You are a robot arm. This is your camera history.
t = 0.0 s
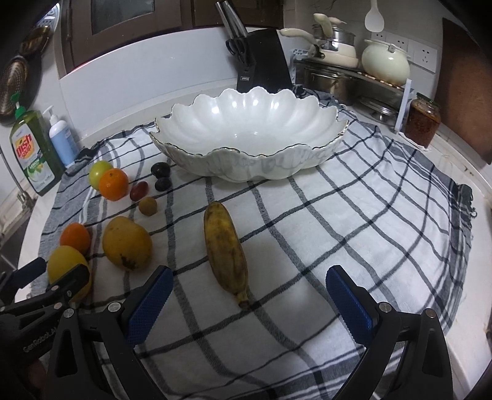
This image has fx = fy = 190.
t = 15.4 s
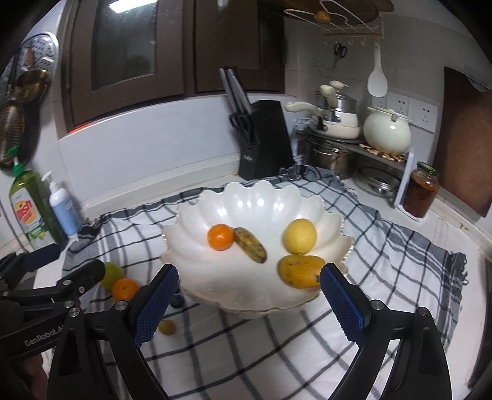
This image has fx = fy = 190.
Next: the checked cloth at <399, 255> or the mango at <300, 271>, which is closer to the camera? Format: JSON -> {"estimate": "mango"}
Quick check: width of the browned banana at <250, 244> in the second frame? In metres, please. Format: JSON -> {"estimate_m": 0.03}
